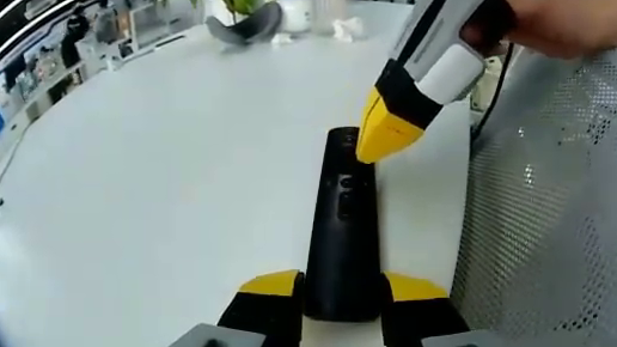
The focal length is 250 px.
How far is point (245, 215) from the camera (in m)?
0.156
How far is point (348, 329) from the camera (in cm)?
10.1
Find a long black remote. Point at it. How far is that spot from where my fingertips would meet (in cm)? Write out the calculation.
Where the fingertips would meet: pixel (340, 244), depth ≈ 12.4 cm
Long black remote: pixel (341, 292), depth ≈ 10.4 cm
Ahead = object depth − fingertip depth = 10.4 − 12.4 = -2.0 cm
Right of the fingertips ≈ 0.1 cm
Down from the fingertips ≈ 1.7 cm
Straight-line distance = √(ahead² + right² + down²) = √((-2.0)² + 0.1² + 1.7²) = 2.6 cm
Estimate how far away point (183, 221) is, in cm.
14.8
